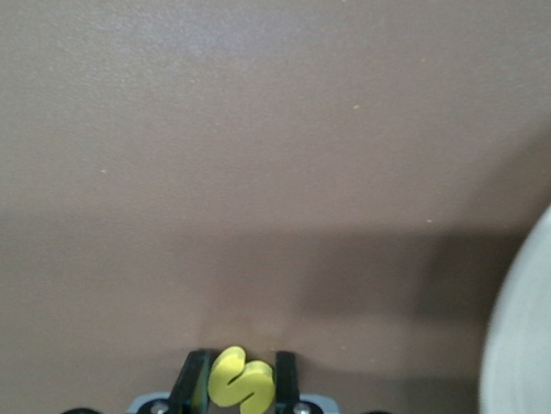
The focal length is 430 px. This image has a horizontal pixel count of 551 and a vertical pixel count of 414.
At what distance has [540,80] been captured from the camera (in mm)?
135

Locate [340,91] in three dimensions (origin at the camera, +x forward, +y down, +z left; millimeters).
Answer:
(142, -38, -22)

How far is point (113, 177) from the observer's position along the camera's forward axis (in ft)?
0.500

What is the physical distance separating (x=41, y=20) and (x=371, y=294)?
15.0cm

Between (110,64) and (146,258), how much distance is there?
69 millimetres

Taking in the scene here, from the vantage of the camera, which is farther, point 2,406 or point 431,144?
point 2,406

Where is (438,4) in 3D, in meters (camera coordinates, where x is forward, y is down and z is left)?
(0.136, -0.064, -0.051)

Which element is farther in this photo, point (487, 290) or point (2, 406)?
point (2, 406)

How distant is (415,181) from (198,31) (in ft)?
0.290

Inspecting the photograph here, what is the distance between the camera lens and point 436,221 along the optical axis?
0.469 feet

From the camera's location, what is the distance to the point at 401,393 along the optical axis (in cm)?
15.1

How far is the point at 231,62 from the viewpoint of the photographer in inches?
5.67

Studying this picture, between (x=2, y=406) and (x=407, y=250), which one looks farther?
(x=2, y=406)

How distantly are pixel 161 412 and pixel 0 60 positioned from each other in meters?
0.133

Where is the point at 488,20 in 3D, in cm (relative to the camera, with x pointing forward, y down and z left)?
(13.5, -5.8, -6.7)

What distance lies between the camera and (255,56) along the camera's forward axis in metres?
0.143

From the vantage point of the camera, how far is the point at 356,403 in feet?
0.502

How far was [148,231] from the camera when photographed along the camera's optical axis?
15.3 centimetres

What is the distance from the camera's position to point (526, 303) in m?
0.136

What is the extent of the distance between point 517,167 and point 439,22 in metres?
0.053

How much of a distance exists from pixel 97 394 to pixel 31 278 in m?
0.052
